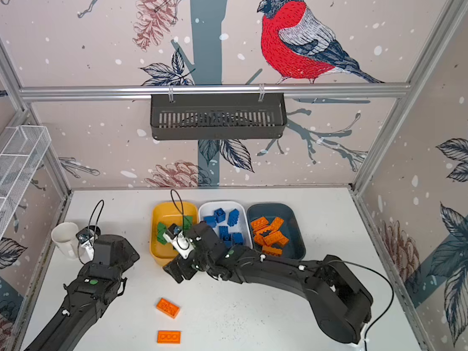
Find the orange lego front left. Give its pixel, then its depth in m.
(164, 336), 0.854 m
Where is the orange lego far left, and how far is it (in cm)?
(165, 306), 90.7 cm
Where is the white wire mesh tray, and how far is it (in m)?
(17, 155), 0.894 m
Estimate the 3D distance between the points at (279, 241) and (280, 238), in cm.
1.2
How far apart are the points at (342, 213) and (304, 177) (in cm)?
21.1
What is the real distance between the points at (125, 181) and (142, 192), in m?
0.084
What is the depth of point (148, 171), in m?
1.217
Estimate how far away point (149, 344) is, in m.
0.847
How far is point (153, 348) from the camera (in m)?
0.848
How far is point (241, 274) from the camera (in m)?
0.659
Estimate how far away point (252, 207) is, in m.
1.079
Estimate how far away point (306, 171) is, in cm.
122.9
